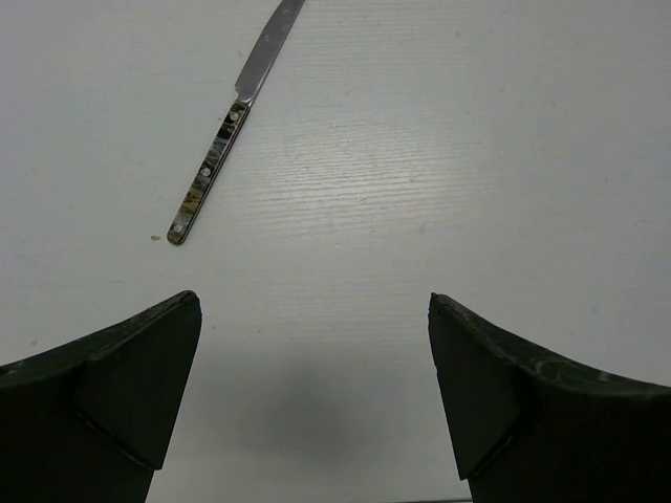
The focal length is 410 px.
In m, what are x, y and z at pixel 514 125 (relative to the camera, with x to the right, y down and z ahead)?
(0.140, -0.098, 0.307)

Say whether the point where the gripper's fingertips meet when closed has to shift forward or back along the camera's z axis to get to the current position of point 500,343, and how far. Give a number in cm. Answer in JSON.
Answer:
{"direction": "back", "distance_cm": 5.4}

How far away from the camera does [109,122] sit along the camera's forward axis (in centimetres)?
30.6

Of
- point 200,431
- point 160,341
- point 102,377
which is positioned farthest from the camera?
point 200,431

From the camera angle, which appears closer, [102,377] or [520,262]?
[102,377]

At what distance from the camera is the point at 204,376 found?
0.304 m

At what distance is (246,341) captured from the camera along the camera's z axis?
30.4cm

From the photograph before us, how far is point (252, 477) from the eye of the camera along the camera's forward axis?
0.303 meters

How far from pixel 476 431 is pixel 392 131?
0.810 feet

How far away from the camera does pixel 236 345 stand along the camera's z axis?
30.4 cm

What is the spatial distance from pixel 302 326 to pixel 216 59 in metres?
0.210

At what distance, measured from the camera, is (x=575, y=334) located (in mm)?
305

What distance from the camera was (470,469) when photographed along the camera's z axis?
10.5cm

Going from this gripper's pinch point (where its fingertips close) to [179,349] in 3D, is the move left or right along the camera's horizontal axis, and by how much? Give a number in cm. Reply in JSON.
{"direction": "left", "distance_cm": 4.1}

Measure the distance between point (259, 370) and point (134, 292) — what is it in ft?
0.358

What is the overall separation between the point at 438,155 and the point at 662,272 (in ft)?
0.622

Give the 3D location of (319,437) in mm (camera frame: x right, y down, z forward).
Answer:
(-6, 135, 303)

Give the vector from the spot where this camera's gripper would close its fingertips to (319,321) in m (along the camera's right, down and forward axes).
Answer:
(-0.001, 0.032, 0.155)

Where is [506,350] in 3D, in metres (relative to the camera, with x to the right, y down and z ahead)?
(0.040, 0.021, 0.091)

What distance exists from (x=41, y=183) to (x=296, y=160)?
0.630ft

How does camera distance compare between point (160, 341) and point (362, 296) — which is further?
point (362, 296)

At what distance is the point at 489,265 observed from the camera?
305 millimetres

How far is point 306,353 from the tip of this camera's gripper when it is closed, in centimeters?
16.5

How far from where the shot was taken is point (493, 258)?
0.305 metres

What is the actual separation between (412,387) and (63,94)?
0.341m

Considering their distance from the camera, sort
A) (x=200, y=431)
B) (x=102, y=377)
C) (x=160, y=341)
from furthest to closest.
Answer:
(x=200, y=431)
(x=160, y=341)
(x=102, y=377)

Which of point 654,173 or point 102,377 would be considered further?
point 654,173
